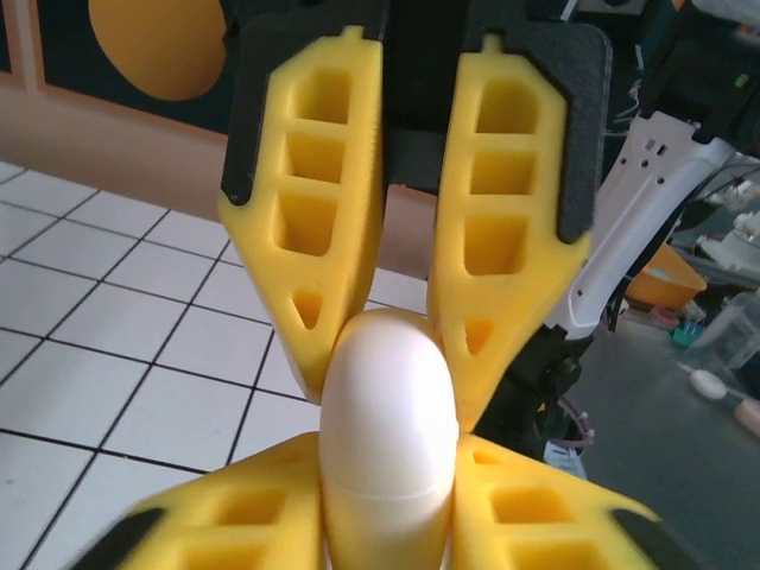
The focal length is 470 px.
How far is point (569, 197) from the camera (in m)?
0.078
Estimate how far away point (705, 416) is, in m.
0.658
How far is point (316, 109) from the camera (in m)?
0.090
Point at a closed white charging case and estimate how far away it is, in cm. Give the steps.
Position in the image: (390, 404)
Edges: (318, 439), (457, 439)
Span in pixels = 457 - 318 = 139 px
True span ~ 2.1 cm
Depth = focal length * true span / span in pixels = 470 * 2.1 / 139 = 7.1 cm
